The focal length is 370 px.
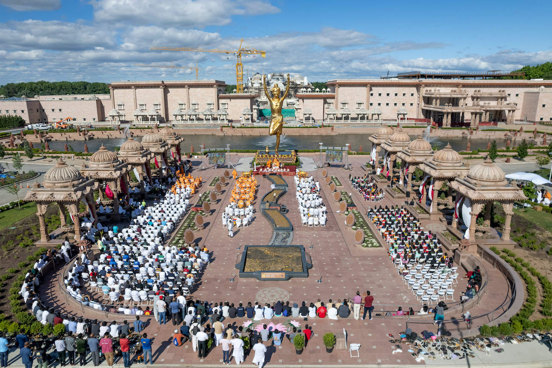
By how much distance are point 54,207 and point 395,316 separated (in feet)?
90.4

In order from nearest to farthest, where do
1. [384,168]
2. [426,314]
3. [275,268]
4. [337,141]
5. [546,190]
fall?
1. [426,314]
2. [275,268]
3. [546,190]
4. [384,168]
5. [337,141]

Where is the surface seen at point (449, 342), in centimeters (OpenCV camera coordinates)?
(641, 587, 1360)

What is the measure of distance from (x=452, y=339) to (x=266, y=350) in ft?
23.0

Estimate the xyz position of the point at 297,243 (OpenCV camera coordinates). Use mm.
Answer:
(1369, 3736, 23000)

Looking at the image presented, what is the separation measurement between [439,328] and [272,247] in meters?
10.3

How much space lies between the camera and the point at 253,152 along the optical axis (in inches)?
2125

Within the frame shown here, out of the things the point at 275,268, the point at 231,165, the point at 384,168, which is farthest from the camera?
the point at 231,165

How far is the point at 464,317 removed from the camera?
14812 millimetres

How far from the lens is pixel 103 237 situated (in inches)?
884

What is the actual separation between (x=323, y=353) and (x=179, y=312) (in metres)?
6.10

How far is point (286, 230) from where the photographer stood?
24.7 m

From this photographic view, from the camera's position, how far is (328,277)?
1884 cm

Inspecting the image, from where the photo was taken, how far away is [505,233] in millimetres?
21562

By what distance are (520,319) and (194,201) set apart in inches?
961

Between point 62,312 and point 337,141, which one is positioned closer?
point 62,312

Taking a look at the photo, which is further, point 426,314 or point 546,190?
point 546,190

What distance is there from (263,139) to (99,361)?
6542cm

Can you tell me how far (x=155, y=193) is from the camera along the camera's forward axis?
109ft

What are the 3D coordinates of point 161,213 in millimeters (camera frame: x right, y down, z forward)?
(-8482, 2148, 27125)

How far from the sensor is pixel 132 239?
882 inches

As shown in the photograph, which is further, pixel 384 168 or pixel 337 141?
pixel 337 141

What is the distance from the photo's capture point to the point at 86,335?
45.2 ft
